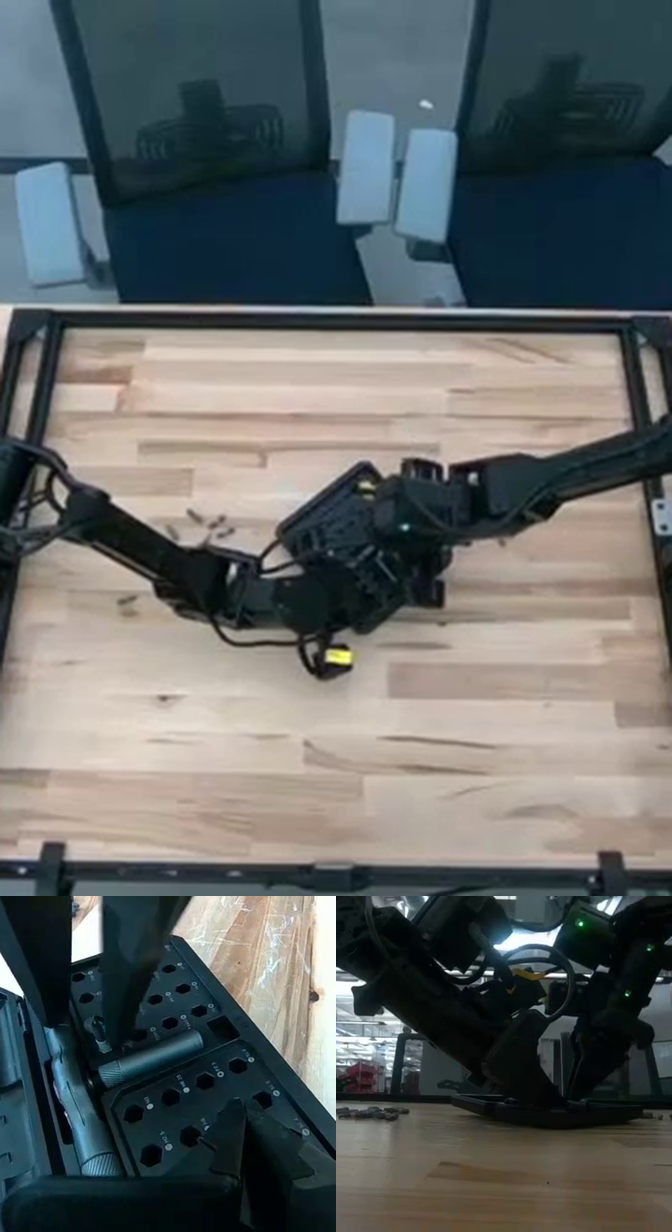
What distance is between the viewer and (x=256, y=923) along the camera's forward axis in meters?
0.23

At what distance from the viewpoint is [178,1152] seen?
4.22 inches

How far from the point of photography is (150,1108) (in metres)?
0.12

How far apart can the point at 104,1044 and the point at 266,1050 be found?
0.233ft

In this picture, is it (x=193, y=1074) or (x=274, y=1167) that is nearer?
(x=274, y=1167)

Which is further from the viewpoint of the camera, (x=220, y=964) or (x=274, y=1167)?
(x=220, y=964)

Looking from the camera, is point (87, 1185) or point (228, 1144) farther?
point (228, 1144)

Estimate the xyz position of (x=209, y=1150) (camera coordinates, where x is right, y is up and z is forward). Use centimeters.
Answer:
(1.0, -2.0, 6.8)

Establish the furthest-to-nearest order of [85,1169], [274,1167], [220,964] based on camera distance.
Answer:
[220,964]
[85,1169]
[274,1167]

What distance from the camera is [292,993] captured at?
7.16 inches

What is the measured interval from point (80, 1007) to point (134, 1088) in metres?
0.06

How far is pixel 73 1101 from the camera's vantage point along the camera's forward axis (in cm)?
12.0

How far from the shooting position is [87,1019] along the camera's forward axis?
0.15m

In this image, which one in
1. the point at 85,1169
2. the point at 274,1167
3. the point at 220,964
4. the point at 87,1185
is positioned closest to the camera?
the point at 87,1185

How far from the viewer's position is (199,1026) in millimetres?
140

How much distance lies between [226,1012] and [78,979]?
0.09 m

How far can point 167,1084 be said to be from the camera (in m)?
0.12

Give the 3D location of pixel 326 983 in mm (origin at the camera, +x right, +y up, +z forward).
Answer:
(101, 51, 183)

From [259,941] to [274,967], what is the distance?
3.0cm

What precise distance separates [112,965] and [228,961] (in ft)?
0.40

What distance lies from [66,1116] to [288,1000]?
0.457ft

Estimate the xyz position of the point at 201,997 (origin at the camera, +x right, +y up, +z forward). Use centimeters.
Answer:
(1.7, 3.4, 15.2)

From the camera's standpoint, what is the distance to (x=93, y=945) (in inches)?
8.73
